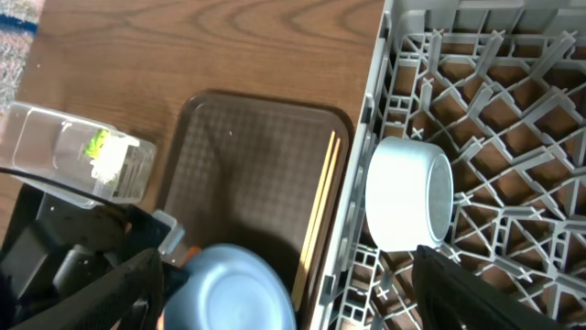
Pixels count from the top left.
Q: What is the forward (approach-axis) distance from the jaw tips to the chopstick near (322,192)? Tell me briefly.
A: Roughly 0.281 m ahead of the tips.
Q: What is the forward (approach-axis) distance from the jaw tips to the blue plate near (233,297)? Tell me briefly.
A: Roughly 0.239 m ahead of the tips.
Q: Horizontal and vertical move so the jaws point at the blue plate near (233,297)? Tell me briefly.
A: Move 0.085 m to the left and 0.285 m down.
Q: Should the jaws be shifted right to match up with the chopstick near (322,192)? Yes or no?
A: yes
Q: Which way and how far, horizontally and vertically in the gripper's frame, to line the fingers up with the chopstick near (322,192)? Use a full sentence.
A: Move the gripper 0.042 m to the right and 0.134 m down.
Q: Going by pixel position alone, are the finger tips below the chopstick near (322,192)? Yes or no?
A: Yes.
